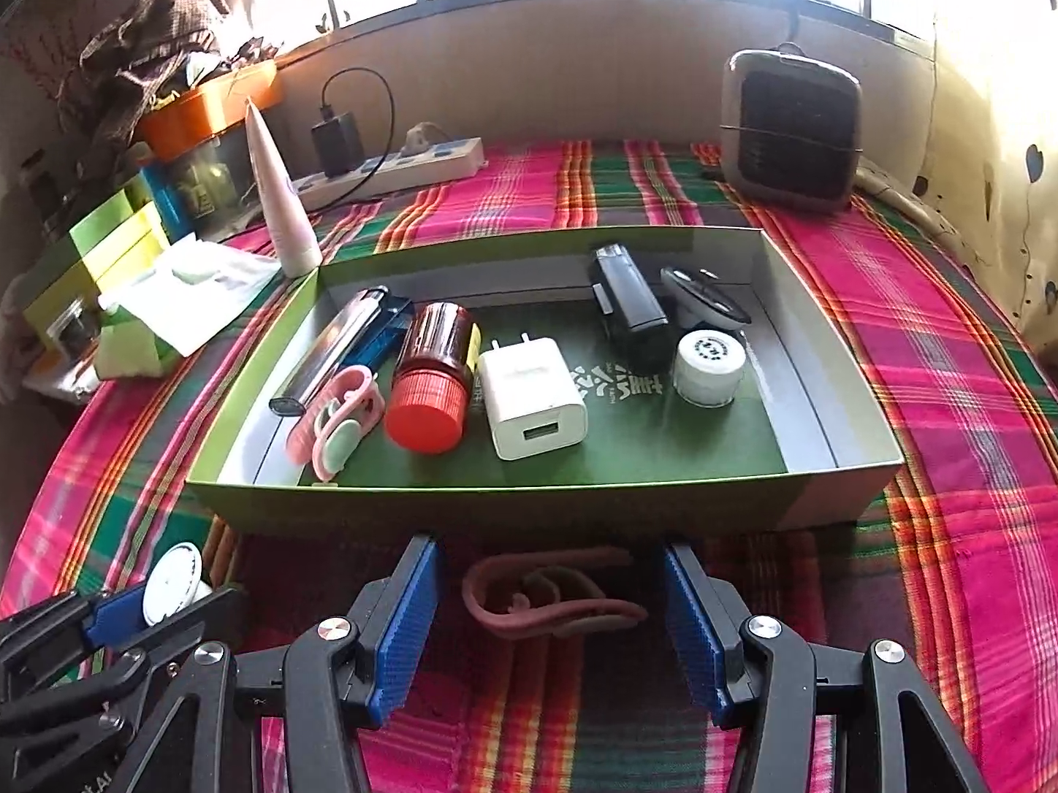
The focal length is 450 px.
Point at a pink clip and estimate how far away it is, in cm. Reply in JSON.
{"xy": [548, 598], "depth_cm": 12.0}
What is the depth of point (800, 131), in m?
0.250
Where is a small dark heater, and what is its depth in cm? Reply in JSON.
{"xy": [793, 131], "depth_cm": 25.2}
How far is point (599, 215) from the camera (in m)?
0.295
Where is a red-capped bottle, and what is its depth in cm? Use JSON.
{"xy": [431, 390], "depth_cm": 14.8}
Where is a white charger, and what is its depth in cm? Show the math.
Pixel: (533, 397)
Edge pixels: (485, 405), (575, 384)
Apparent size = sqrt((575 - 485)^2 + (405 - 384)^2) = 92 px
Real size ≈ 3.2 cm
Depth = focal length * real size / apparent size = 450 * 3.2 / 92 = 15.7 cm
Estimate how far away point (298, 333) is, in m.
0.202
